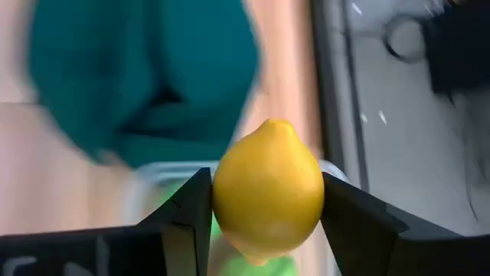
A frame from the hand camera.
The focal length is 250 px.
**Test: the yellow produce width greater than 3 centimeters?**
Yes.

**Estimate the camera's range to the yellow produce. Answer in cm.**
8.4 centimeters.

